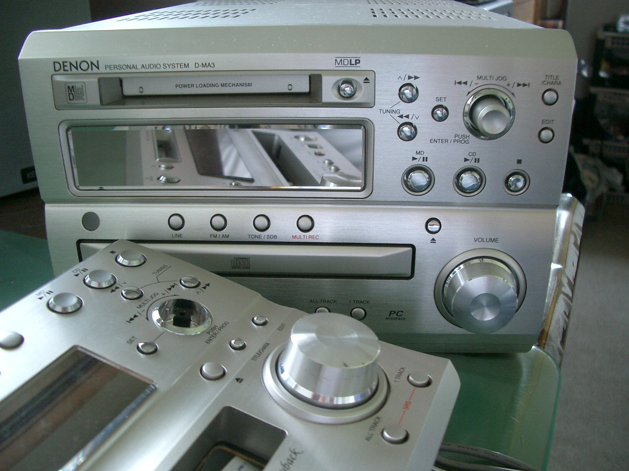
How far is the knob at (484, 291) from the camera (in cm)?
25.4
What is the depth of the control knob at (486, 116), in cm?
23.4
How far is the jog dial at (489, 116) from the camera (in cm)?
23.4
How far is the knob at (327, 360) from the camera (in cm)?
18.9
